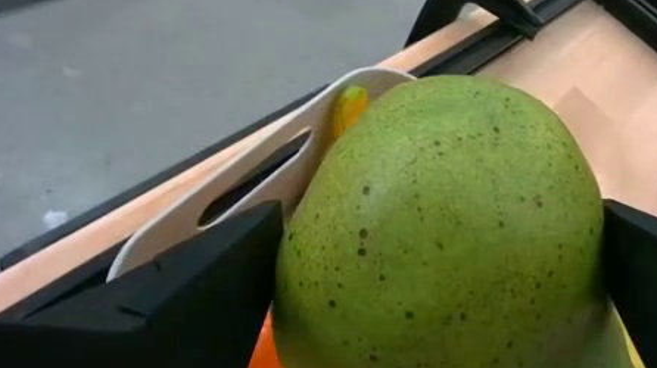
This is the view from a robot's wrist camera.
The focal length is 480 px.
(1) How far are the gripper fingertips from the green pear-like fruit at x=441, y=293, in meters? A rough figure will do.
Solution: 0.03 m
